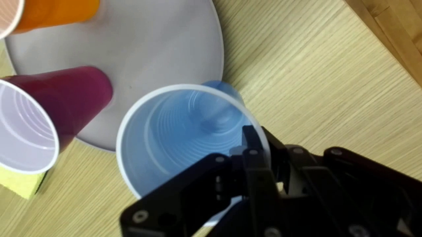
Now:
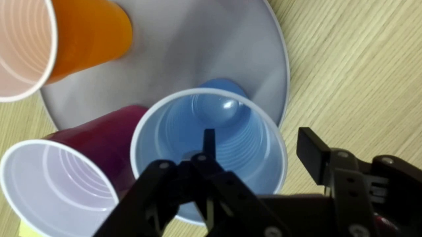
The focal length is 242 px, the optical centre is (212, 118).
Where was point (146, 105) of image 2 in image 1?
[102, 69]
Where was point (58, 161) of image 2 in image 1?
[12, 101]
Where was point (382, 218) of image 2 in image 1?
on the gripper
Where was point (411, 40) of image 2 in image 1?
[317, 64]
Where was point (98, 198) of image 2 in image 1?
[42, 138]
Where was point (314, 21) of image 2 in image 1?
[250, 32]
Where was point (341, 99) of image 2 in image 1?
[261, 98]
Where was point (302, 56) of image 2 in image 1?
[237, 57]
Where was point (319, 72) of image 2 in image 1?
[248, 73]
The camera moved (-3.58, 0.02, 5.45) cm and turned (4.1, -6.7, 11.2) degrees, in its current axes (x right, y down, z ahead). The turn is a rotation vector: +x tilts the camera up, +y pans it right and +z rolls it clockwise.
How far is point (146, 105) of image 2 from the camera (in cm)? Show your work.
Same point in image 1: (102, 69)
Lens distortion: small
With the camera's turn undone = (102, 69) rotated by (-4.1, 6.7, -11.2) degrees = (130, 107)
Parallax in x = 130 - 146 = -16 px
Pixels from centre = 130 - 212 = -82 px
Depth = (focal length * move right - pixels from centre * move ahead) / parallax = (242 * (-3.58) - (-82) * 5.45) / (-16) = (-866.36 - (-446.9)) / (-16) = -419.46 / (-16) = 26.2 cm
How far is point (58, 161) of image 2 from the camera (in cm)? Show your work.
Same point in image 1: (12, 101)
Lens distortion: small
With the camera's turn undone = (12, 101) rotated by (-4.1, 6.7, -11.2) degrees = (57, 152)
Parallax in y = 152 - 161 = -9 px, too small to triangulate
Depth ~ 20.2 cm
